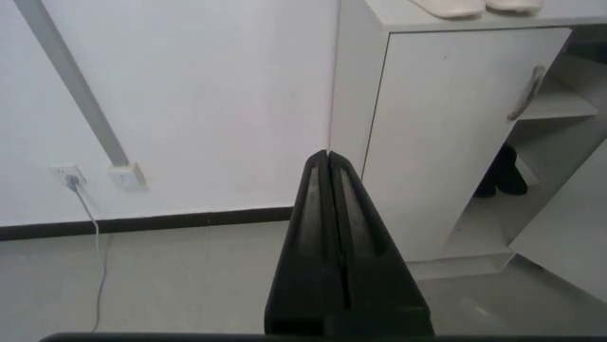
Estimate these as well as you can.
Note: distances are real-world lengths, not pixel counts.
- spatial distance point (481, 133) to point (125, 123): 32.8 inches.
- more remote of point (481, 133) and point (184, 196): Point (184, 196).
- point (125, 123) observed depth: 31.6 inches.
